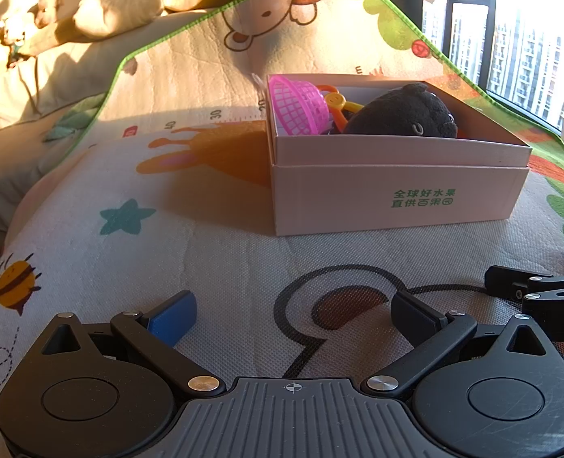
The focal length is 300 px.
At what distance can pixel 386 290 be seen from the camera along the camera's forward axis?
16.2cm

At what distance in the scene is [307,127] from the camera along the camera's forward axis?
223mm

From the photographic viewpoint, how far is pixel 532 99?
5.395 ft

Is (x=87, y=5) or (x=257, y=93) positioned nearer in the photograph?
(x=257, y=93)

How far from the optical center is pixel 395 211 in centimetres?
19.0

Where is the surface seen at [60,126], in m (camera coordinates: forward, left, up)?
(0.614, 0.591, 0.267)

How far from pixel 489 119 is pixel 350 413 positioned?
26.5 cm

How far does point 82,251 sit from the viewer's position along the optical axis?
18.0 centimetres

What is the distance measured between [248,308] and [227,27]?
2.042 feet

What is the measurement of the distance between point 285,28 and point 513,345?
24.24 inches

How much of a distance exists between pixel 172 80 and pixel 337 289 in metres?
0.643

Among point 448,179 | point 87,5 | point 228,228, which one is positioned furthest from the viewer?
point 87,5

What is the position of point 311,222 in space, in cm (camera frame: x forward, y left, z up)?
(19.2, -1.9, 0.4)

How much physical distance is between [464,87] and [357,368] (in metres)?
0.614

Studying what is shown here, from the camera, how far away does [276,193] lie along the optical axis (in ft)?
0.577

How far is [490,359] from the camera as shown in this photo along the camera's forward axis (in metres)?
0.059

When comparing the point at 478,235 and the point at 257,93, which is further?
the point at 257,93

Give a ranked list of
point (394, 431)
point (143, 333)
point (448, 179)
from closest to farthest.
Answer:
point (394, 431) < point (143, 333) < point (448, 179)

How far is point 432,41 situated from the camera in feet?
8.950

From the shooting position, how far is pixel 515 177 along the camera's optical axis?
0.177m

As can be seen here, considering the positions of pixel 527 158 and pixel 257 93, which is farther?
pixel 257 93

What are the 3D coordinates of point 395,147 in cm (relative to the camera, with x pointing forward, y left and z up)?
(16.1, -6.5, 4.7)

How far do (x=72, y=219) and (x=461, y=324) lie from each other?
26.4cm
